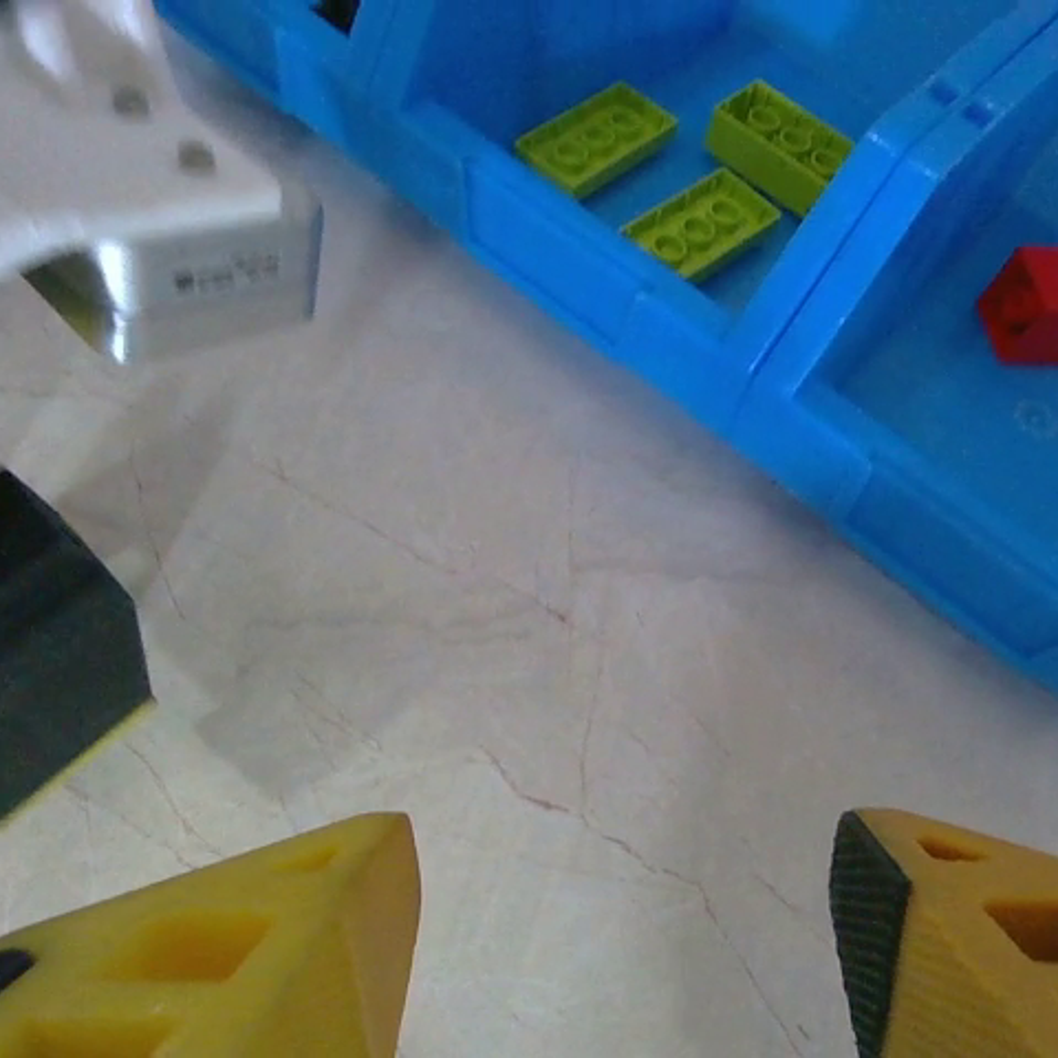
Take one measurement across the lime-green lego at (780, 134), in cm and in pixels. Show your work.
Physical size ≈ 3.8 cm
Endpoints: (749, 180), (799, 107)
Size in the image = √((799 − 749)² + (180 − 107)²) = 88 px
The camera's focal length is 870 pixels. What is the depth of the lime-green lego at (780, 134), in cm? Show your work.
Depth = focal length × physical size ÷ size in the image = 870 × 3.8 ÷ 88 = 37.6 cm
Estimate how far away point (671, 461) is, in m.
0.29
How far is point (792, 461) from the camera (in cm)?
25.3
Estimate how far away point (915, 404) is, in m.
0.32
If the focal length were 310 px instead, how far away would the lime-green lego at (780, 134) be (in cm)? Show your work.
Depth = focal length × physical size ÷ size in the image = 310 × 3.8 ÷ 88 = 13.4 cm
